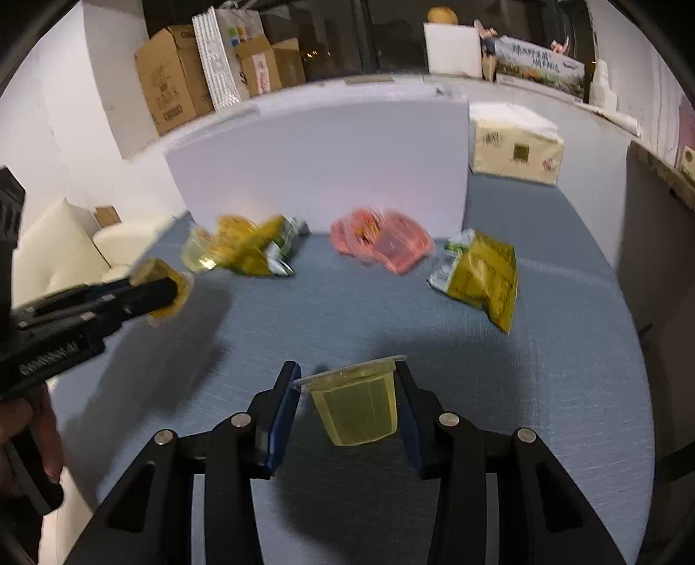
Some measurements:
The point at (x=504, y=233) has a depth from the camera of 21 centimetres.
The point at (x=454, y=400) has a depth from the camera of 13 centimetres.
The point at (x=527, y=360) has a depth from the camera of 13 centimetres.
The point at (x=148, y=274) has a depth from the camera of 14 centimetres.
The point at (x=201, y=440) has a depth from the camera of 7 centimetres.
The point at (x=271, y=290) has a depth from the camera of 20 centimetres.
